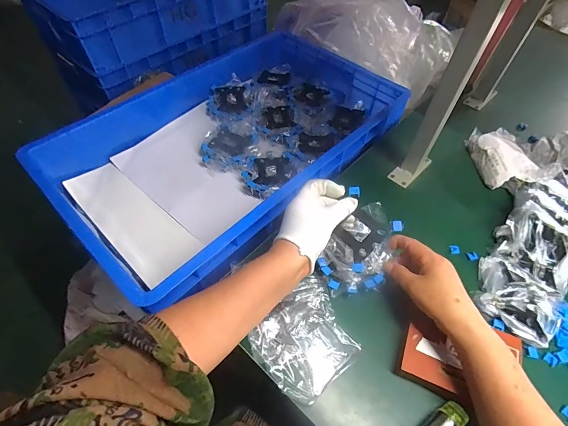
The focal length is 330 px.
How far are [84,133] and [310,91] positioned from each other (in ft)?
1.61

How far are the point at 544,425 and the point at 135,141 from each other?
30.94 inches

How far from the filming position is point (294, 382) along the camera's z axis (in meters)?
0.42

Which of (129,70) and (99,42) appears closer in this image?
(99,42)

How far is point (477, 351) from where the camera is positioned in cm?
35.9

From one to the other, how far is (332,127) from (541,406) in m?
0.56

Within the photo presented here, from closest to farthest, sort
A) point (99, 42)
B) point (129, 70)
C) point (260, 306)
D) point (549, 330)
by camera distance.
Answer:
1. point (260, 306)
2. point (549, 330)
3. point (99, 42)
4. point (129, 70)

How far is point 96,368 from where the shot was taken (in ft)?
1.05

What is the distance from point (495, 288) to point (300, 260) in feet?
1.00

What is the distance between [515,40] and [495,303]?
540 millimetres

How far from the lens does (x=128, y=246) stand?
58.0cm

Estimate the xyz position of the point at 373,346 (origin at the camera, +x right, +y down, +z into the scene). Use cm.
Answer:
(12.1, 18.0, 45.0)

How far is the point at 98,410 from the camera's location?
273mm

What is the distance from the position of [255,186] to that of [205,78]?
33.8 centimetres

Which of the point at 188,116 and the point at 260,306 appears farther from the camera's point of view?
the point at 188,116

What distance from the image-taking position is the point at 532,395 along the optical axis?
32.8 centimetres

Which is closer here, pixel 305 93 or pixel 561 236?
pixel 561 236

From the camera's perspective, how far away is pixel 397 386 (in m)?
0.42

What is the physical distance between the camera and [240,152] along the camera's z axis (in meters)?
0.66

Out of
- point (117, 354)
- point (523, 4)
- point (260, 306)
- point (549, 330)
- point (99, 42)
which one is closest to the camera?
point (117, 354)

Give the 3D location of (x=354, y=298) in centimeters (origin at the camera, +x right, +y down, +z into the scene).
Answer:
(10.3, 12.5, 48.6)

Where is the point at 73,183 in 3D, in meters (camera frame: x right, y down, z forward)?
(-0.404, -0.057, 0.637)

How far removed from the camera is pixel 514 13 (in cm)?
64.1
